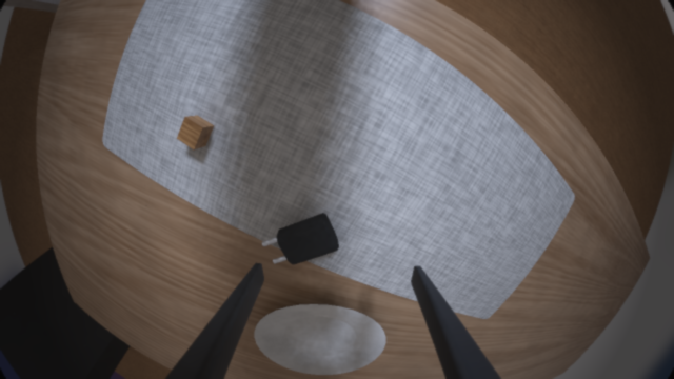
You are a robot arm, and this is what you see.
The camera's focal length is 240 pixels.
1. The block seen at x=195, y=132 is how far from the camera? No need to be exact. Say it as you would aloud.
fifteen centimetres
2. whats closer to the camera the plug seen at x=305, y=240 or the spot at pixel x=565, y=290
the plug seen at x=305, y=240
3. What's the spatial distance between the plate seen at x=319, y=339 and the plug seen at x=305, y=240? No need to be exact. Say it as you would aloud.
sixteen centimetres
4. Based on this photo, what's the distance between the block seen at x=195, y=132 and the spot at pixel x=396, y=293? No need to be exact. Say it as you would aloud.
twenty-four centimetres
